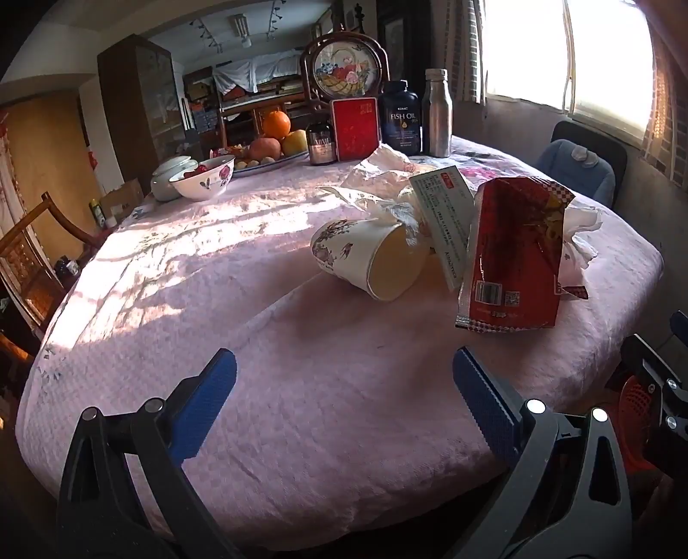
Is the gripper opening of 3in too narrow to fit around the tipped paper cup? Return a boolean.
false
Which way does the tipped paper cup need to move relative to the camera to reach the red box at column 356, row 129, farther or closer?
farther
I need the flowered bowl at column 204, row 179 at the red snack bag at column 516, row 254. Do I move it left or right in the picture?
right
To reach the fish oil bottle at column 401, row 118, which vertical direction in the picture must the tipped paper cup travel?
up
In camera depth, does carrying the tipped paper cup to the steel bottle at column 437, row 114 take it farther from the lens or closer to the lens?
farther
